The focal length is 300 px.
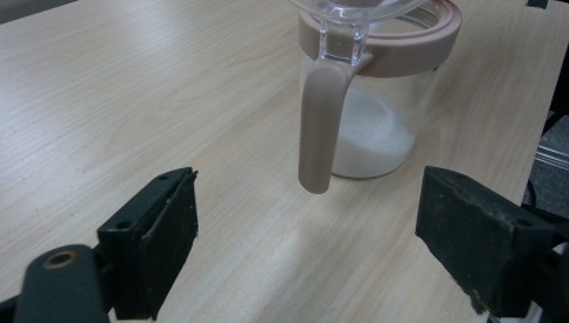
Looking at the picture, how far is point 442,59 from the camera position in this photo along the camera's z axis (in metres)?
0.138

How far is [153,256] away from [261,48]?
286 mm

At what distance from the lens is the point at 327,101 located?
122 mm

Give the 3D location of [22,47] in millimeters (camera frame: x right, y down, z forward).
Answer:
(-293, -128, 330)

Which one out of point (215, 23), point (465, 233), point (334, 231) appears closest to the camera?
point (465, 233)

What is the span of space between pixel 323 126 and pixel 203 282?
0.099 meters

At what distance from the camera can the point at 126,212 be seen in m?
0.071

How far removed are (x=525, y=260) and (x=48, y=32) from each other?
1.579 feet

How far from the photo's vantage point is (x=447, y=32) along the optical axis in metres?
0.131

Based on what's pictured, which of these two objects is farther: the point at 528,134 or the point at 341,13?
the point at 528,134

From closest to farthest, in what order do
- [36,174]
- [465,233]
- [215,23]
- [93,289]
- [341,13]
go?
[93,289] → [465,233] → [341,13] → [36,174] → [215,23]

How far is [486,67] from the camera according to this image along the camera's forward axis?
283mm

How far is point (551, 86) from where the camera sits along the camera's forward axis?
0.848ft

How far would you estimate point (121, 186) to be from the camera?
7.63 inches

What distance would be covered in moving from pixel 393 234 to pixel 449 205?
92 millimetres

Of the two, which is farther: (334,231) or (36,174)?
(36,174)

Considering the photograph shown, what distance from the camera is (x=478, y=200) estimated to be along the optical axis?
0.237 feet

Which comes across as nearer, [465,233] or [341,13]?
[465,233]

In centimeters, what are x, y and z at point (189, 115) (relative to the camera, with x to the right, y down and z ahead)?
(-7.8, -3.8, 24.3)

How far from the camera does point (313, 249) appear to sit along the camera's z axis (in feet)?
0.531

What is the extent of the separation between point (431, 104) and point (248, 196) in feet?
0.561

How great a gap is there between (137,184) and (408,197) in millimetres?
174

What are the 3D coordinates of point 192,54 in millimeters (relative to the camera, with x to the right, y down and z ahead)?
(-97, -113, 312)
